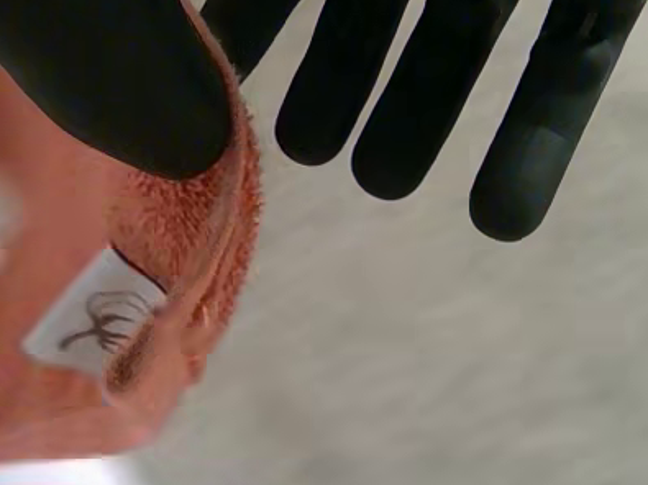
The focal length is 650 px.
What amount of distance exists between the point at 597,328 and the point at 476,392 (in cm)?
11.2

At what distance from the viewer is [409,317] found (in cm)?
56.7

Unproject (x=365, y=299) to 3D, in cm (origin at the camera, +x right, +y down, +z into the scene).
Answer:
(3.6, 4.9, 57.2)

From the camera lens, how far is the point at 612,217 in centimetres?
52.4

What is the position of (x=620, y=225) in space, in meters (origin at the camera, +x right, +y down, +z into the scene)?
(0.238, -0.014, 0.524)

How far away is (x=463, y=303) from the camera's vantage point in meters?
0.557

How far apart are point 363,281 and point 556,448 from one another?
0.693ft

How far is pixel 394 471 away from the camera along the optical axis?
573mm

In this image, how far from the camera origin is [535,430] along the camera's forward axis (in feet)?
1.798

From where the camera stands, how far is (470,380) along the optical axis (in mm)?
559

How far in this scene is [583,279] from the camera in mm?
533

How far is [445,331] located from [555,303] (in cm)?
9.3

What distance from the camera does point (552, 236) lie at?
0.533m

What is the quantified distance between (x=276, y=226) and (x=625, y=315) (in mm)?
298

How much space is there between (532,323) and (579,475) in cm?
13.1

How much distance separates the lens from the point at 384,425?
1.881 feet

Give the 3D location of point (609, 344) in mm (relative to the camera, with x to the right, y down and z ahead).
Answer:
(231, 83, 532)

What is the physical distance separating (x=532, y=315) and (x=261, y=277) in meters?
0.233
